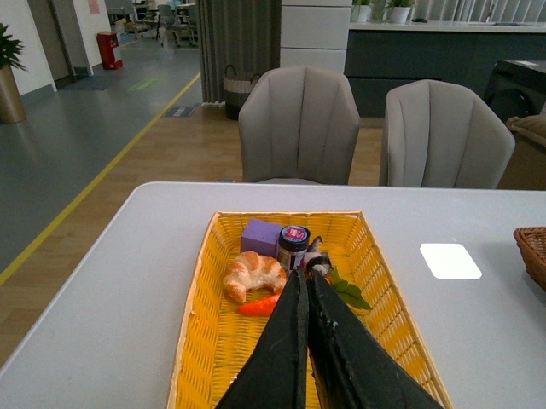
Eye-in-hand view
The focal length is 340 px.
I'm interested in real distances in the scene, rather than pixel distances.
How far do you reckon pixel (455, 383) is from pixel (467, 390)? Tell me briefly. They're about 0.5 inches apart.
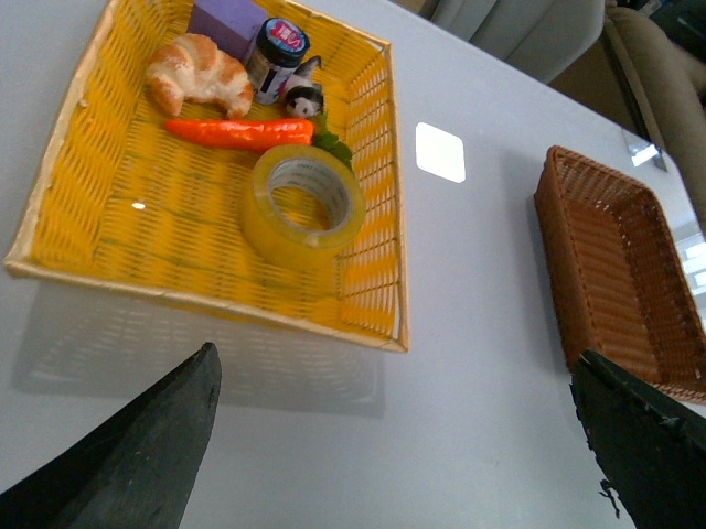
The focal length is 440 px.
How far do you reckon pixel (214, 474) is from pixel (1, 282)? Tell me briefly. They're about 8.0 inches apart.
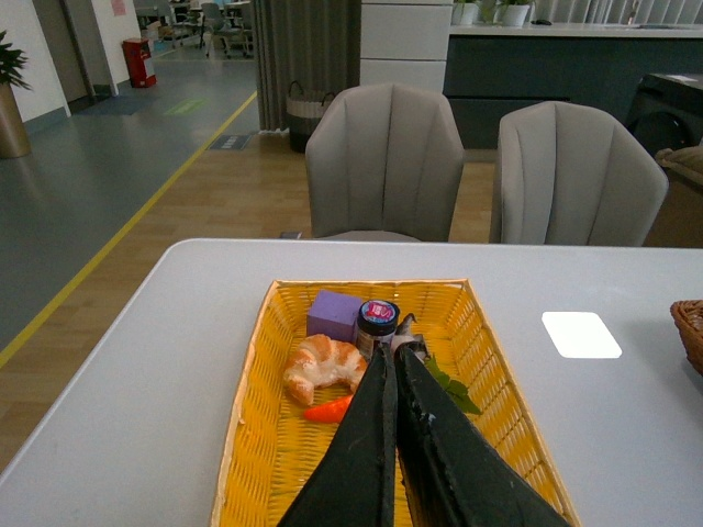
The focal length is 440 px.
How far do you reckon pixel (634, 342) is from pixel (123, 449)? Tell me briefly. They're about 26.1 inches apart.
